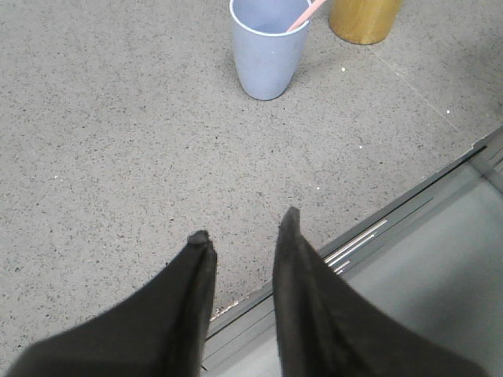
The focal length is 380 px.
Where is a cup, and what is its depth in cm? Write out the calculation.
Location: (268, 51)
Endpoints: (233, 49), (302, 49)
Span in the image = 302 - 233 = 69 px
Actual span: about 6.8 cm
Depth = focal length * actual span / span in the image = 380 * 6.8 / 69 = 37.4 cm
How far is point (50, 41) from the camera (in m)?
0.48
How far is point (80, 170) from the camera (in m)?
0.39
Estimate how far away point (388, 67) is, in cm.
47.7
